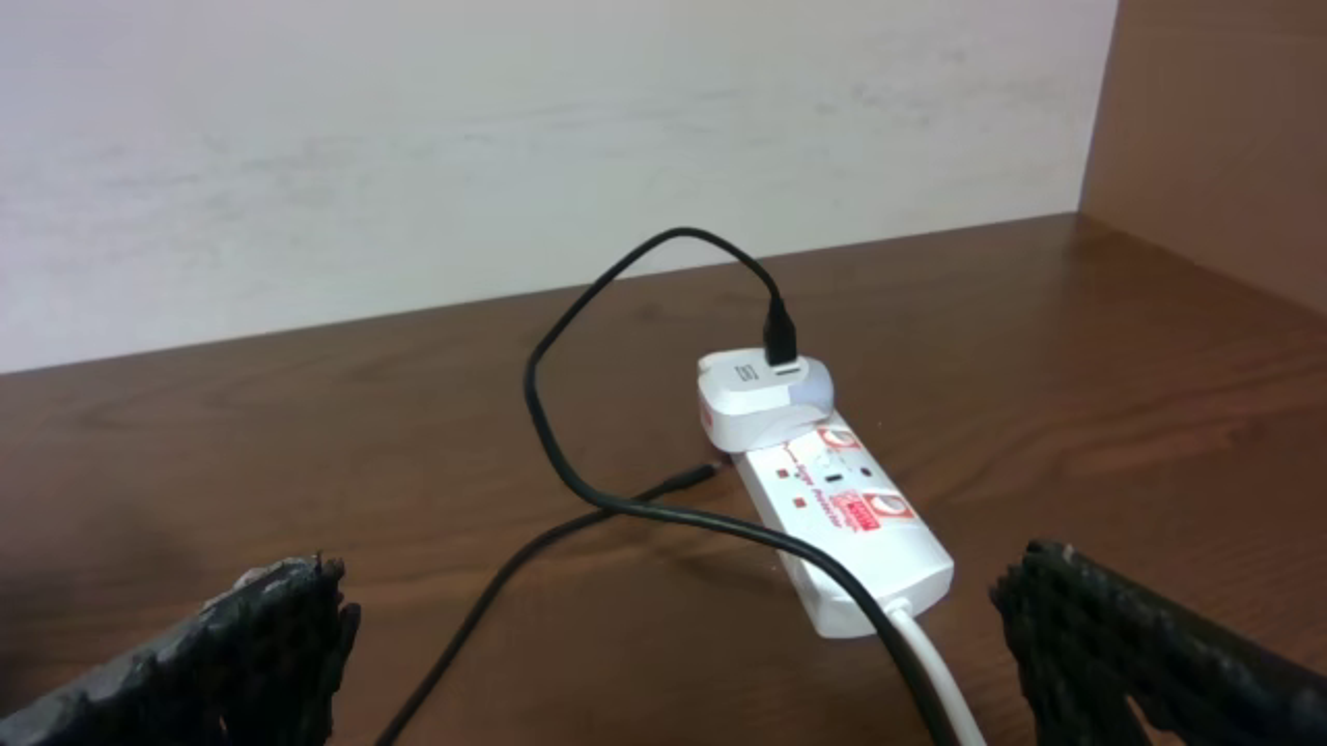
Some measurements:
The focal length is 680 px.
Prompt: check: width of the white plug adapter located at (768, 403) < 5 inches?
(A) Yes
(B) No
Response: A

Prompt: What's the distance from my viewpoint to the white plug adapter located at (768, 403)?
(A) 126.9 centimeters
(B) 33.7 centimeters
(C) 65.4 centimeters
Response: B

